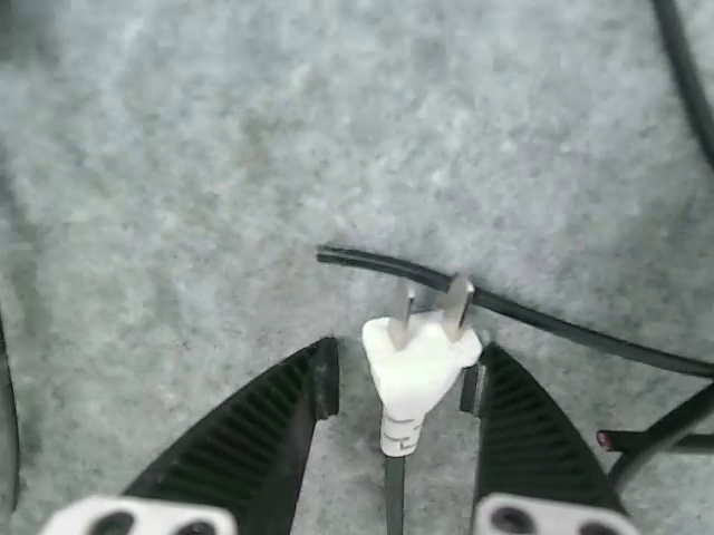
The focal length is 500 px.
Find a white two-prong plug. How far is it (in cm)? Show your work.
Pixel: (417, 351)
Edges: (372, 373), (478, 357)
Apparent size = sqrt((478 - 372)^2 + (373 - 357)^2) = 107 px
Real size: about 2.5 cm
Depth = focal length * real size / apparent size = 500 * 2.5 / 107 = 11.7 cm
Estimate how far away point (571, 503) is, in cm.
7.8
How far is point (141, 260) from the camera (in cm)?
11.3
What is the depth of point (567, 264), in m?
0.105
